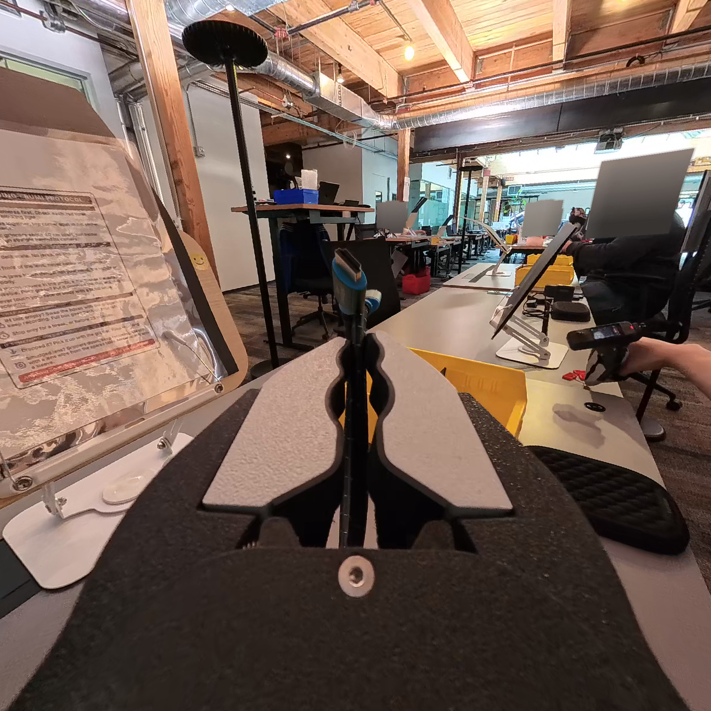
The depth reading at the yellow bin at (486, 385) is 0.57 m.
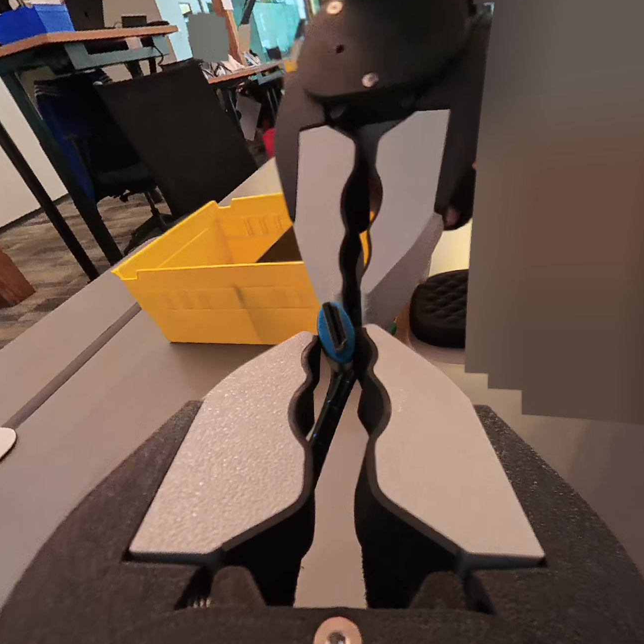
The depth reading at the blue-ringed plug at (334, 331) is 0.11 m.
